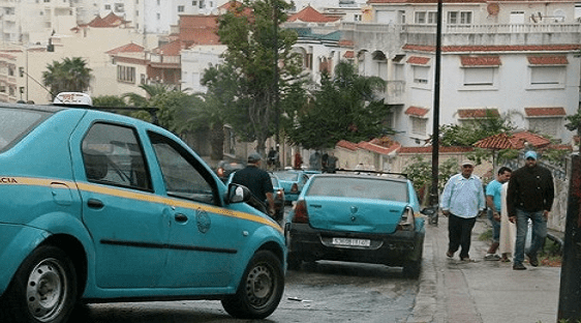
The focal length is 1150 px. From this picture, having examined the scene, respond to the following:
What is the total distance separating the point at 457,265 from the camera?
17.0 metres

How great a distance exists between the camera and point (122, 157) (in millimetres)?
7938

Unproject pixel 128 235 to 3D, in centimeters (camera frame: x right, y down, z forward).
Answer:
(-109, 50, 776)

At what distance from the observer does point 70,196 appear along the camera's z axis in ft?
23.7

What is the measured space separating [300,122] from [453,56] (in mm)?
9353

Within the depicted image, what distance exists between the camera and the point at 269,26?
223 feet

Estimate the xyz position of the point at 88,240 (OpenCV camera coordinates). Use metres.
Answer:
(-1.29, 0.51, 7.34)

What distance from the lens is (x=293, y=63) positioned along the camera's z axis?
68.8 meters

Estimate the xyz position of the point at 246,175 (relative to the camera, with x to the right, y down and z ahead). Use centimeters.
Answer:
(-58, 18, 1519)

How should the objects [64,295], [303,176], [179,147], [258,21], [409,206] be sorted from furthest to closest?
[258,21], [303,176], [409,206], [179,147], [64,295]

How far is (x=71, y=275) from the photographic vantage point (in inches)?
287

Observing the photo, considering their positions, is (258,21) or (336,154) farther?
(258,21)

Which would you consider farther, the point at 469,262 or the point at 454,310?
the point at 469,262

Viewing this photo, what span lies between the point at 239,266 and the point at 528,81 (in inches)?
2161

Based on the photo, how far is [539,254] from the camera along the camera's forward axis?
1868 cm

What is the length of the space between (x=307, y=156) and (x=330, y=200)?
2086 inches

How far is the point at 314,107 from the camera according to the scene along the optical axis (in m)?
64.2

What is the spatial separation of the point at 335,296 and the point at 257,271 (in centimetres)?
274

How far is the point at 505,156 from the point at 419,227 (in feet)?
65.9

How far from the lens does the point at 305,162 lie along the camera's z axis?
226 feet

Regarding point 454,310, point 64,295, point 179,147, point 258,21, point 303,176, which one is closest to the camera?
point 64,295

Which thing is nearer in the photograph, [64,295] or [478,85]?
[64,295]

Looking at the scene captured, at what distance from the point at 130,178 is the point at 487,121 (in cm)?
4971
